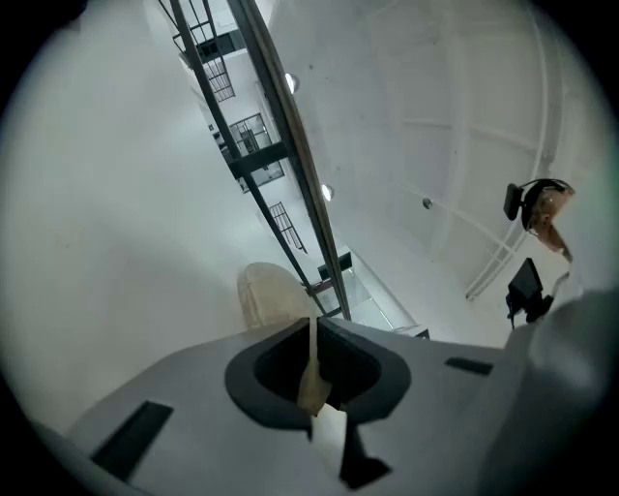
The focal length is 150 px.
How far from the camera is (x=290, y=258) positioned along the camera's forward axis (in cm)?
81.1

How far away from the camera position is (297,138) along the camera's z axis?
0.44 meters
